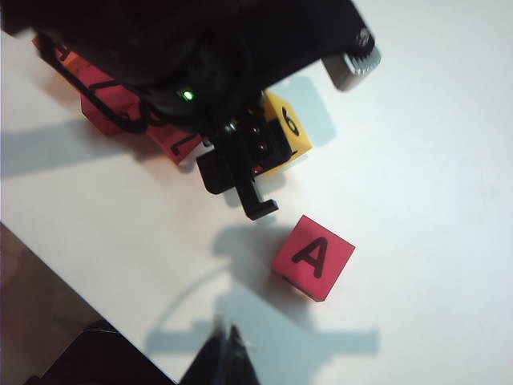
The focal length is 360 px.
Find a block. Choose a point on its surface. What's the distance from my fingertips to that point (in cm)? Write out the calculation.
Where the fingertips would meet: at (226, 333), depth: about 9.6 cm
Block: at (313, 258), depth: about 29.5 cm
Forward = object depth - fingertip depth = 29.5 - 9.6 = 19.9 cm
Right of the fingertips: about 5.1 cm
Down from the fingertips: about 1.7 cm
Total distance = sqrt(forward^2 + right^2 + down^2) = sqrt(19.9^2 + 5.1^2 + 1.7^2) = 20.6 cm
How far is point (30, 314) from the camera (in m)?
1.06
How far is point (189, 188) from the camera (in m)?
0.37
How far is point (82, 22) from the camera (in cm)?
11.7
